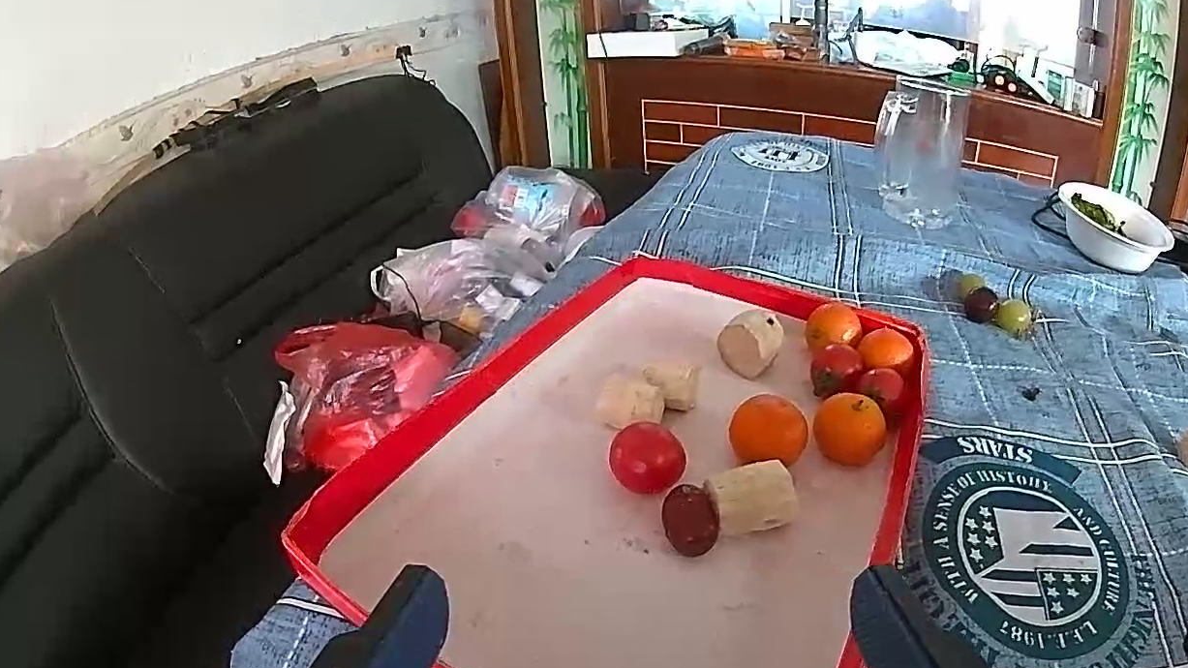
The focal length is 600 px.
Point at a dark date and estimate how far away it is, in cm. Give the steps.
Location: (689, 521)
Edge pixels: (690, 484), (690, 558)
Span in the image = 558 - 484 = 74 px
Real span ~ 2.9 cm
Distance = focal length * real span / span in the image = 600 * 2.9 / 74 = 23.5 cm
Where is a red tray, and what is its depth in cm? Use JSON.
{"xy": [483, 376], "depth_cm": 29.2}
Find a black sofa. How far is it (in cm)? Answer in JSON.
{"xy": [193, 319], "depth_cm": 67.8}
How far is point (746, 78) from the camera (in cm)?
115.7
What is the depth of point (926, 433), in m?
0.300
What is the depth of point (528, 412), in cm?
30.5
